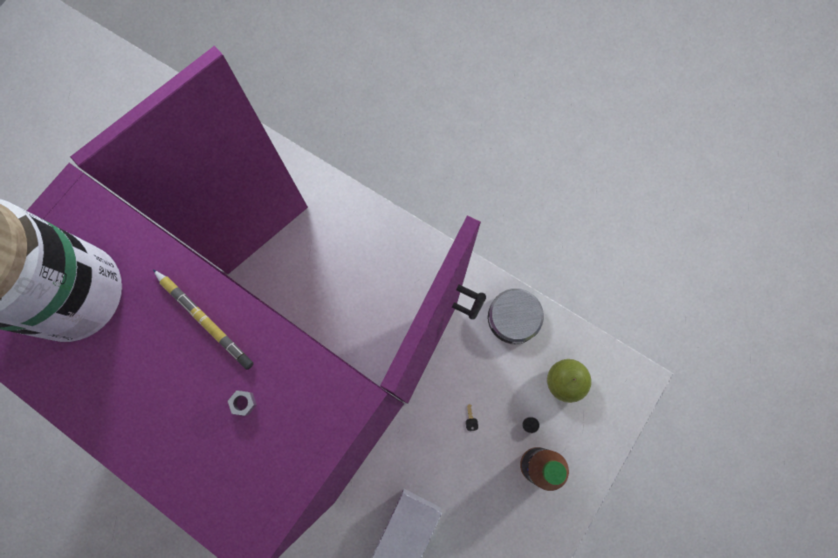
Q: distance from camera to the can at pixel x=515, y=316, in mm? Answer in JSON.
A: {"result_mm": 963}
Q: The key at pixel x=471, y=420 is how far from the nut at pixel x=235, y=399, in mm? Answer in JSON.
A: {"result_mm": 513}
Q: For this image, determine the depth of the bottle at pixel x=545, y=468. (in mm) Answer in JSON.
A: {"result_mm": 822}
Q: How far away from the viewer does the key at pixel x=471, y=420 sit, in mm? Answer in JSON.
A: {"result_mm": 960}
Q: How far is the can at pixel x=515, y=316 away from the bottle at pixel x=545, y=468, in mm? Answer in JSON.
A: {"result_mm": 240}
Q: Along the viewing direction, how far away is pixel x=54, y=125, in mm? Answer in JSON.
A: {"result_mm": 1077}
